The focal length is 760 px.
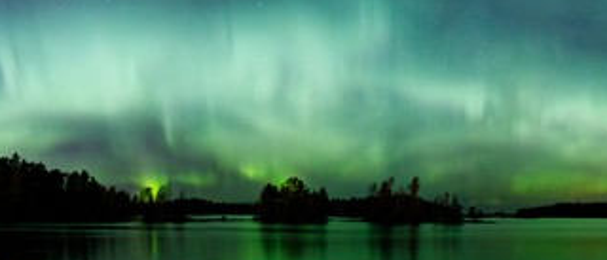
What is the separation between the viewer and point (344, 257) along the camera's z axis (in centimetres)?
4735

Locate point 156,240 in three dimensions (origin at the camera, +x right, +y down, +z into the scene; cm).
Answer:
(-1424, 1066, 7309)

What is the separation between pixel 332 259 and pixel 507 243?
101 feet

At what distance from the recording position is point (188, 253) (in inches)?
2079

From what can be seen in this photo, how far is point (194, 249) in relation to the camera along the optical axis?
189ft

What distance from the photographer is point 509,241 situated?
248ft

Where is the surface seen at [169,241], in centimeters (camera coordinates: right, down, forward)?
(-1237, 1036, 6984)

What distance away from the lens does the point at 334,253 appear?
51.7 metres

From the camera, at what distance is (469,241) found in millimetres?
71813

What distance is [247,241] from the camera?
69393 mm

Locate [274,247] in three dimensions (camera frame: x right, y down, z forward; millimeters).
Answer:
(-2317, 9216, 59351)

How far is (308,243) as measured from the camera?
218 feet

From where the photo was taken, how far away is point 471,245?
213 feet
